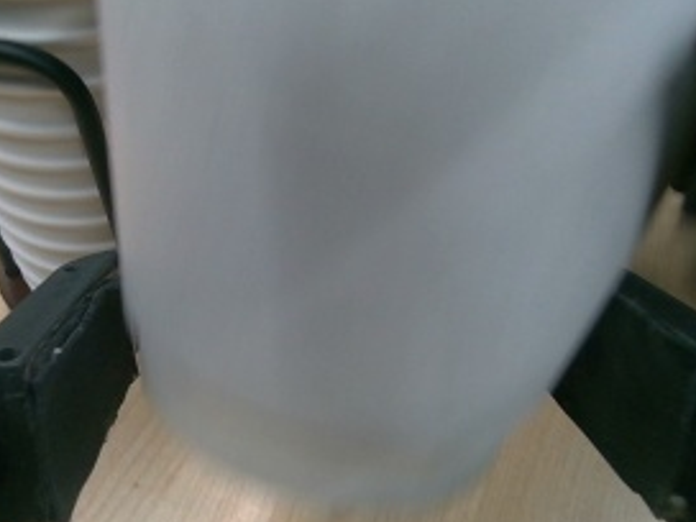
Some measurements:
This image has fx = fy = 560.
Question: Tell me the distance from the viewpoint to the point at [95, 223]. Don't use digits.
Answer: One hundred seventy-four millimetres

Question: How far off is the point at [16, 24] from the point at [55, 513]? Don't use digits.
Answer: One hundred fifteen millimetres

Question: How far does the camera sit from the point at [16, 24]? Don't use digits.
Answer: One hundred twenty-four millimetres

